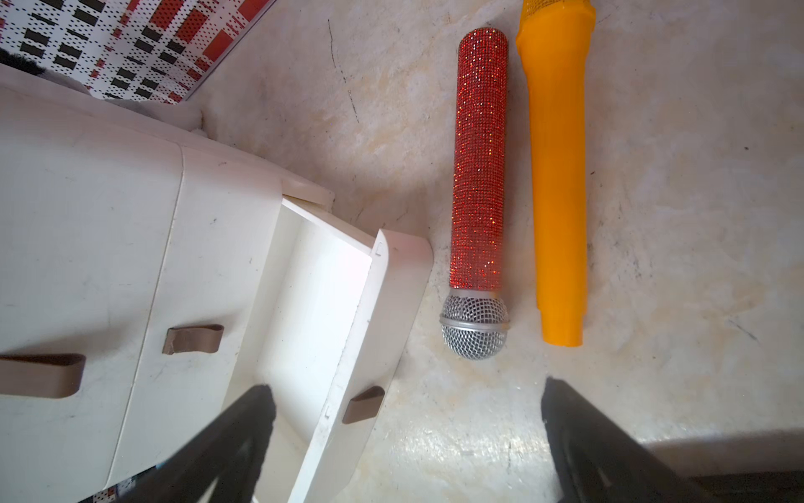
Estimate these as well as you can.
Measured sideways from the fingers, the position of the red glitter microphone at pixel (475,313) is 5 cm to the right.
The left/right gap between the gripper fingers and the brown handle at pixel (199,338) measures 16 cm to the left.
In the gripper's forward direction, the gap from the tips to the brown handle at pixel (199,338) measures 10 cm.
